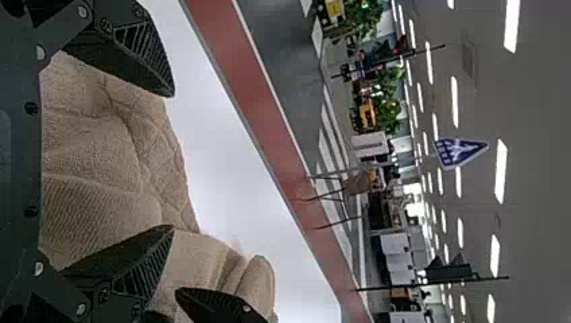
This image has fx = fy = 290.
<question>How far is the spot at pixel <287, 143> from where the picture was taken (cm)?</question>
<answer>~328 cm</answer>
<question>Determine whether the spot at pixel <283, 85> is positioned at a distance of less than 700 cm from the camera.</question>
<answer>Yes</answer>
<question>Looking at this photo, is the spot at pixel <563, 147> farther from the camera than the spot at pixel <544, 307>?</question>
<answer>No</answer>
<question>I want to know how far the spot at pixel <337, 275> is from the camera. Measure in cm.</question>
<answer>~423 cm</answer>
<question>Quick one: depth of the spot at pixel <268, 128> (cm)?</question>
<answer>~284 cm</answer>
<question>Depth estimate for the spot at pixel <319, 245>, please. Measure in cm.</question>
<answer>~369 cm</answer>
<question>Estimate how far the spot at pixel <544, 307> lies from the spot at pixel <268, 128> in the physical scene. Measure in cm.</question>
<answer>~463 cm</answer>
